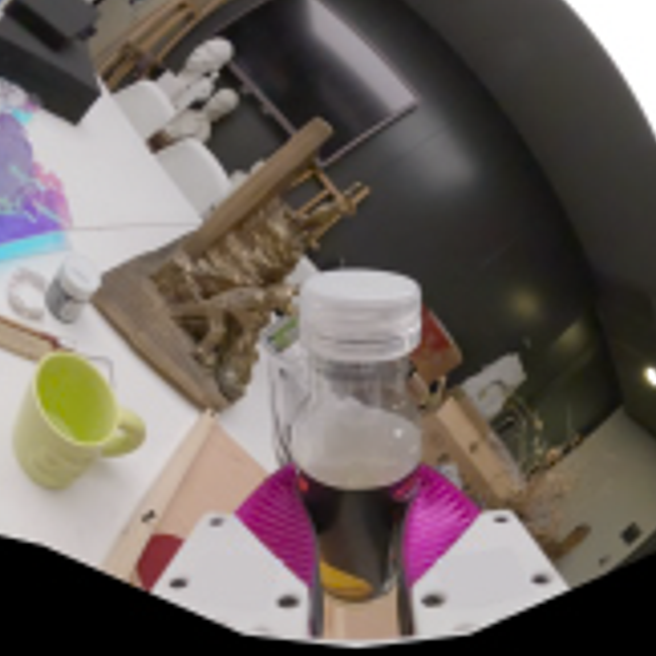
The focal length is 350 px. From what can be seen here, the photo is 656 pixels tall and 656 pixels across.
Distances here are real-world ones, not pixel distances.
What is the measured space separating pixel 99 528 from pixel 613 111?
230.4 centimetres

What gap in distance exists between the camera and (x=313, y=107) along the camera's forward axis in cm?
206.1

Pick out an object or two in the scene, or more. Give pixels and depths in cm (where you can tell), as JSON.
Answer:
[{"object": "yellow-green mug", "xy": [78, 406], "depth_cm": 23.8}, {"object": "clear plastic bottle", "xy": [350, 435]}, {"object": "glass", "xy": [74, 289]}]

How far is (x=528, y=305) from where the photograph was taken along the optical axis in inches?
101.93

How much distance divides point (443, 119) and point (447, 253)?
3.363 feet

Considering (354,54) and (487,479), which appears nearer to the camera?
(487,479)

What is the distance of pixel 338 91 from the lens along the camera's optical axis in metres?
2.027

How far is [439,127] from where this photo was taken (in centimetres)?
218.6

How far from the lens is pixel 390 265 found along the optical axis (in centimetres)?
248.5

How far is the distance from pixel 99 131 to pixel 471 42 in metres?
2.448

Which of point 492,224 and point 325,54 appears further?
point 492,224

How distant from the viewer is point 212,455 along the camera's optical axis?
428 millimetres

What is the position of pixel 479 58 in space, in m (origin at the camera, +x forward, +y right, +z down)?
(1.817, 1.050, -1.973)

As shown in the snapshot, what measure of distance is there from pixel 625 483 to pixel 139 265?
4.559 meters

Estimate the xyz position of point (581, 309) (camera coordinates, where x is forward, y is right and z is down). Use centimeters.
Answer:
(261.4, 228.5, -16.5)

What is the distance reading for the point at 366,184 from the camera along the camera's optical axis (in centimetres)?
231.4

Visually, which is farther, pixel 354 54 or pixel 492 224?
pixel 492 224

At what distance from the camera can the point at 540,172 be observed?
2.265 metres
